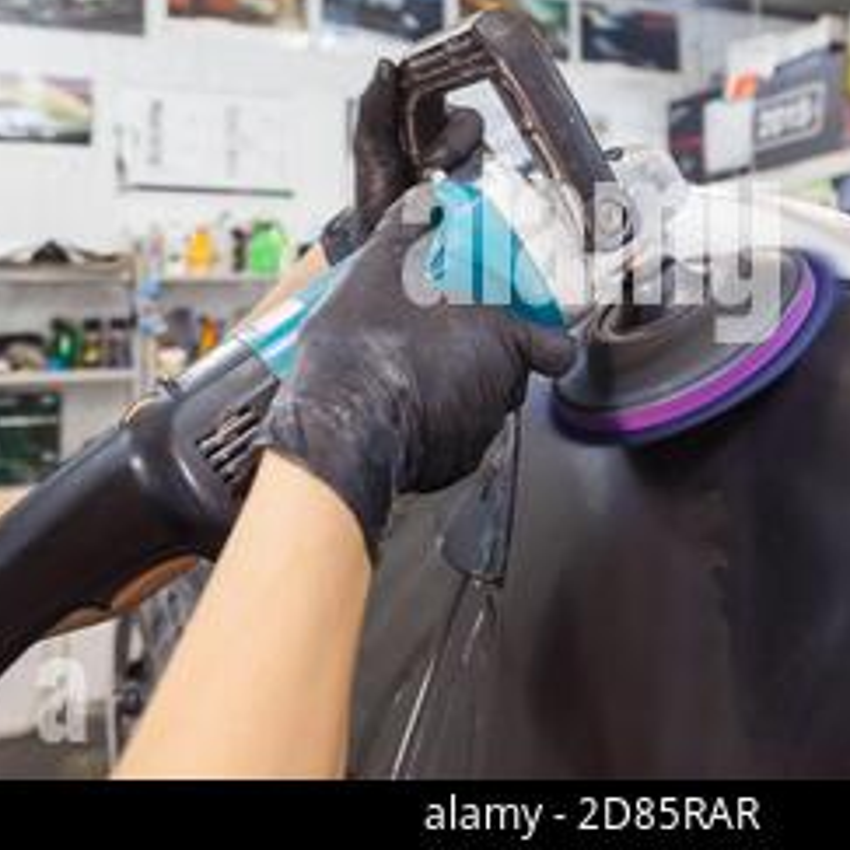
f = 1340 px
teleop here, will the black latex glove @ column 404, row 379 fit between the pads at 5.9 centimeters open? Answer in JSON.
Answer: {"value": false}
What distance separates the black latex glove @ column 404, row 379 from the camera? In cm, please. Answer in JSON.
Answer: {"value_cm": 75.7}
